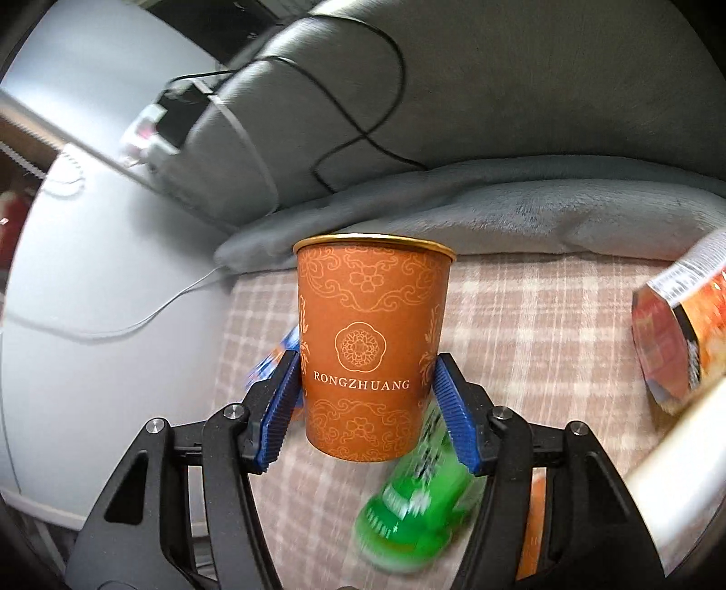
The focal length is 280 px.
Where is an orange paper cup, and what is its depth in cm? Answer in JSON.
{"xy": [371, 293], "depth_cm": 9.1}
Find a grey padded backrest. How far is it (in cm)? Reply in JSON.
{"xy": [502, 78], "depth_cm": 11.3}
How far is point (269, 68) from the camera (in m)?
0.140
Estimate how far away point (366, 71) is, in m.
0.134
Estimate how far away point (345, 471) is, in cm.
21.3
